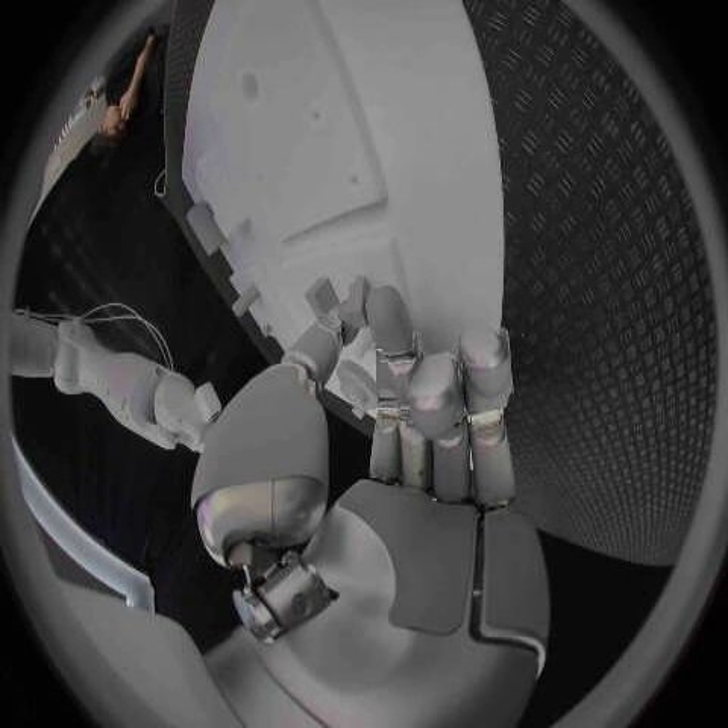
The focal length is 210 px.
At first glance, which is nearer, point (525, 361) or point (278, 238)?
point (525, 361)

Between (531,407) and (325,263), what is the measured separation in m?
0.15

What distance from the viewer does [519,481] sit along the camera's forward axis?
167 mm

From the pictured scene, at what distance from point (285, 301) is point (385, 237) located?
15.9cm

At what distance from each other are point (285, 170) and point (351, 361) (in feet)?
0.49

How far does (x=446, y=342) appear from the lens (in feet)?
0.40

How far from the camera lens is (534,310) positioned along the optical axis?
7.6 centimetres

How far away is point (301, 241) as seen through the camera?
0.459 ft

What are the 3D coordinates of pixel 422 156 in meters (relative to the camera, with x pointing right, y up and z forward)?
(0.022, 0.066, 0.065)

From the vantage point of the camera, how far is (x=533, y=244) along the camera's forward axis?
61mm

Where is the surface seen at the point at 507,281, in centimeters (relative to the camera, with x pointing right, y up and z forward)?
(6.4, 3.0, 7.8)

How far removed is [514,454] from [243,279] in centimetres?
35.1

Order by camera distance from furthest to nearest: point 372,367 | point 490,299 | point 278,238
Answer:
1. point 372,367
2. point 278,238
3. point 490,299

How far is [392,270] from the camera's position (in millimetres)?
100

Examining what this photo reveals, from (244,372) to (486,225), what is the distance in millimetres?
1256

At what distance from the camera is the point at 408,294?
0.374ft

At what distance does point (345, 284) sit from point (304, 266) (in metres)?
0.04

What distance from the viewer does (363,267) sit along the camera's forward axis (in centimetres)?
10.9

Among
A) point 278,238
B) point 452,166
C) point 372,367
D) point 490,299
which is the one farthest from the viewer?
point 372,367

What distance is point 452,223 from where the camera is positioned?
3.03 inches

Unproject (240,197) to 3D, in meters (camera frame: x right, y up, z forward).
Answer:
(-0.111, 0.117, 0.140)

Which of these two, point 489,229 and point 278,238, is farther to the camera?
point 278,238

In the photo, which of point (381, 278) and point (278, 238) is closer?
point (381, 278)
